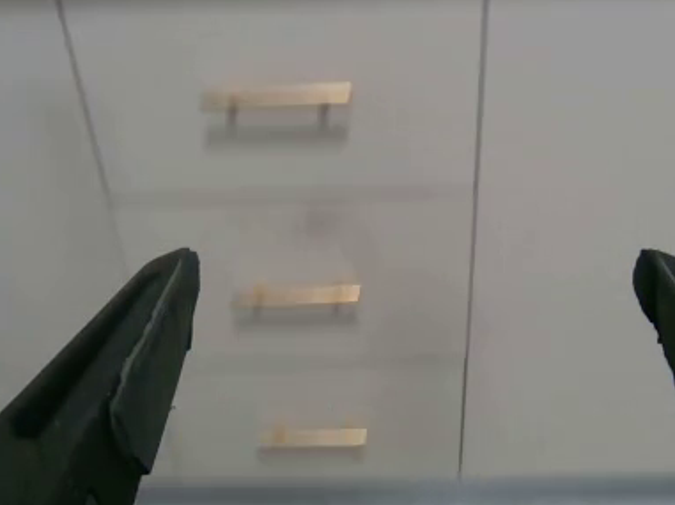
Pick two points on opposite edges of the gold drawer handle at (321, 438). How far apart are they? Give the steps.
True size ≈ 15.2 cm
Opposite edges: (261, 438), (365, 438)
Size in pixels = 365 - 261 = 104 px
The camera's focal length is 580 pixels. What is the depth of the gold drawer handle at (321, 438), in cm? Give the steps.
Distance from the camera = focal length * true size / size in pixels = 580 * 15.2 / 104 = 84.8 cm
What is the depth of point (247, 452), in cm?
85.4
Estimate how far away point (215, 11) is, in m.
0.54
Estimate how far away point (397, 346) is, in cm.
75.2
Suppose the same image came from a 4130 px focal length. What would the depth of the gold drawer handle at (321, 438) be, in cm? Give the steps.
Distance from the camera = focal length * true size / size in pixels = 4130 * 15.2 / 104 = 603.6 cm
